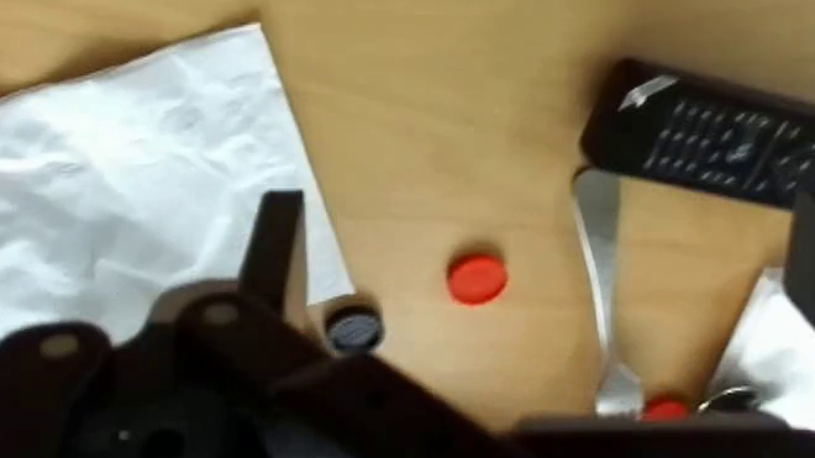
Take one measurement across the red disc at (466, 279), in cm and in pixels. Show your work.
True span ~ 3.3 cm
Endpoints: (446, 288), (505, 265)
Span in pixels = sqrt((505 - 446)**2 + (288 - 265)**2) = 63 px
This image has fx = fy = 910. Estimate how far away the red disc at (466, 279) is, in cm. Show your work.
Depth = focal length * true span / span in pixels = 910 * 3.3 / 63 = 47.7 cm
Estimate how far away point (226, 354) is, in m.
0.11
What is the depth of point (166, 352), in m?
0.11
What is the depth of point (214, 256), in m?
0.43
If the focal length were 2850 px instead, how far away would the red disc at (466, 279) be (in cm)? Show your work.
Depth = focal length * true span / span in pixels = 2850 * 3.3 / 63 = 149.3 cm
